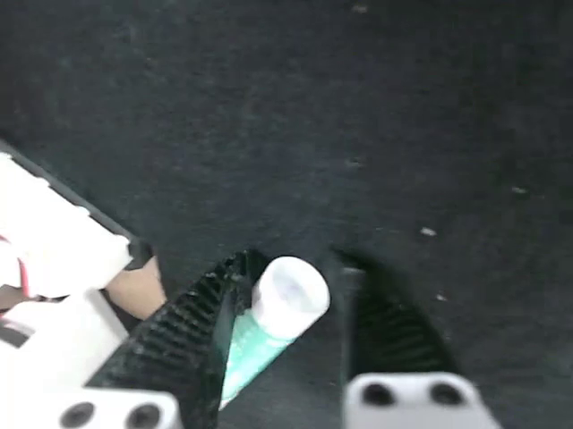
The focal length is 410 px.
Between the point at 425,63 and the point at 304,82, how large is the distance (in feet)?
0.082

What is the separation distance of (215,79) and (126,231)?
0.185 feet

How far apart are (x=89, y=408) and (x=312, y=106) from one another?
0.075m

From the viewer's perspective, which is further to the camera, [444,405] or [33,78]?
[33,78]

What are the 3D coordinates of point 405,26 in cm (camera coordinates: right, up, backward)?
(2.3, 3.5, -7.7)

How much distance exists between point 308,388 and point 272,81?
110 millimetres

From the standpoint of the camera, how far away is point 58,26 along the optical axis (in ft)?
0.326

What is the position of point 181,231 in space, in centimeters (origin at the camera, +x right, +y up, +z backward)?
(-3.1, -0.6, -12.4)

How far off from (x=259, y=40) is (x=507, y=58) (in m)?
0.049

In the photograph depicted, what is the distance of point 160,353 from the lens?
9.1 centimetres

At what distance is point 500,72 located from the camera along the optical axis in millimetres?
76

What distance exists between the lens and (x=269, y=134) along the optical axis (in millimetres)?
98

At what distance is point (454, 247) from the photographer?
0.322ft

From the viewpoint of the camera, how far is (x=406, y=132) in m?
0.088

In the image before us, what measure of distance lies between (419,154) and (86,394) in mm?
83

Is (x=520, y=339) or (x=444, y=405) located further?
(x=520, y=339)

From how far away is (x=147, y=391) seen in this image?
0.263 feet

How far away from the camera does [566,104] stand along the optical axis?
0.247ft

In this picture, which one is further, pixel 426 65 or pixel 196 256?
pixel 196 256

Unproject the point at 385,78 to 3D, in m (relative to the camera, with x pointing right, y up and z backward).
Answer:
(0.021, 0.027, -0.083)

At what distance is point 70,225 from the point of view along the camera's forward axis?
119mm
